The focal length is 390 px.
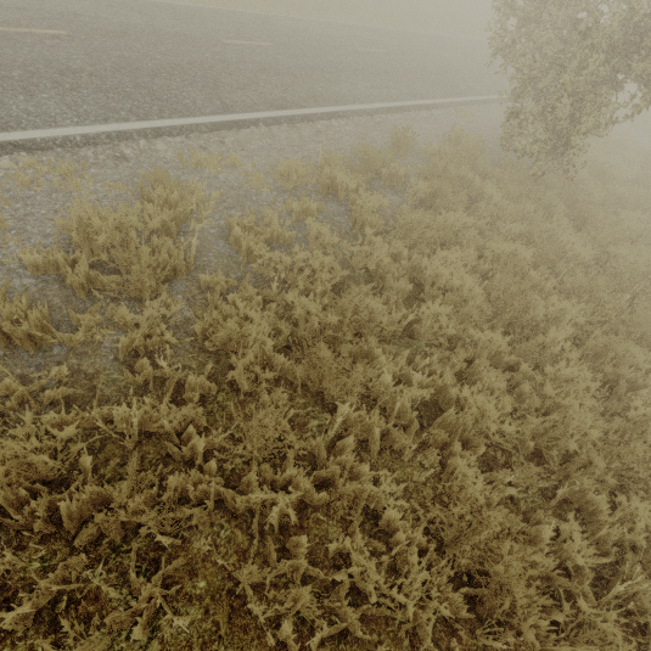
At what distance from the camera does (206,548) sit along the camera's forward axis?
295cm

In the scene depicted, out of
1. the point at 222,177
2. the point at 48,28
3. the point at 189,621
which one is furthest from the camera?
the point at 48,28

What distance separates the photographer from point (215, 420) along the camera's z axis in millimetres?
3624

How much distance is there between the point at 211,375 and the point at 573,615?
12.3 ft

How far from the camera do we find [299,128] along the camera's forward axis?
7898mm

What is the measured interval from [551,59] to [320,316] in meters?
8.62

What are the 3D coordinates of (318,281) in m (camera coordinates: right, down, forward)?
(-0.08, -0.53, 4.70)

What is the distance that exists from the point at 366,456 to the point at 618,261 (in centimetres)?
592

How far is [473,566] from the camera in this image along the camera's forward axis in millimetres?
3100

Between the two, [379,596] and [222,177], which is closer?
[379,596]

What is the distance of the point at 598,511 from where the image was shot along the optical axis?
3.55 m

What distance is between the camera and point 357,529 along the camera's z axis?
280cm

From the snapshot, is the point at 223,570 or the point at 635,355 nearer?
the point at 223,570

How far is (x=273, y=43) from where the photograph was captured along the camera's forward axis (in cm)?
1074

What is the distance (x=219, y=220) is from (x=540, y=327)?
461 centimetres

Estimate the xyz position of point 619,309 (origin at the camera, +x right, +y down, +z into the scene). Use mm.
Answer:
(4607, -252, 5798)

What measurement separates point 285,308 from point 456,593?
320 centimetres

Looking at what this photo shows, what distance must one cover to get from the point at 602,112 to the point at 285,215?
246 inches

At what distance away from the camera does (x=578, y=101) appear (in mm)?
7385

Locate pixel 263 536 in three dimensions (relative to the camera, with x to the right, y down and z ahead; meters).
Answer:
(-0.47, 1.62, 3.07)

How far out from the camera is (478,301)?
470 centimetres

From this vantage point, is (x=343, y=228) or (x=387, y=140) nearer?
(x=343, y=228)

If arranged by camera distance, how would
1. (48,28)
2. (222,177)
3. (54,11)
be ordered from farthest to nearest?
1. (54,11)
2. (48,28)
3. (222,177)
